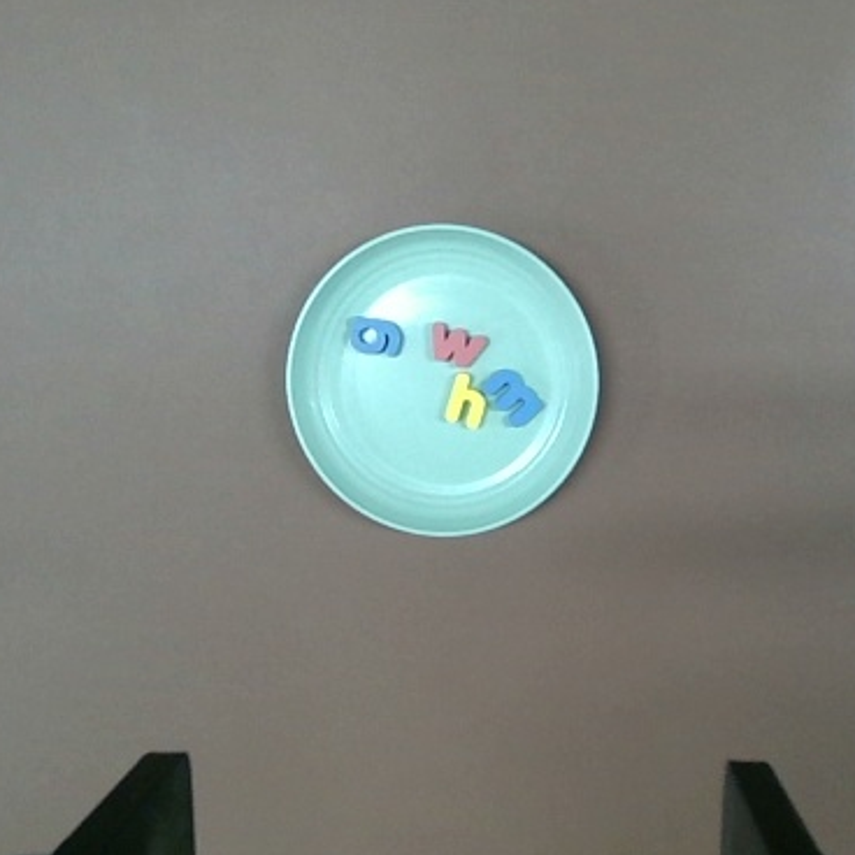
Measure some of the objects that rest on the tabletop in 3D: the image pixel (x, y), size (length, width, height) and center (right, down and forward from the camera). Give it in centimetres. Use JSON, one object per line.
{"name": "mint green plate", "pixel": [442, 379], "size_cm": [19.5, 19.5, 2.1], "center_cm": [1.1, -2.8, 59.5]}

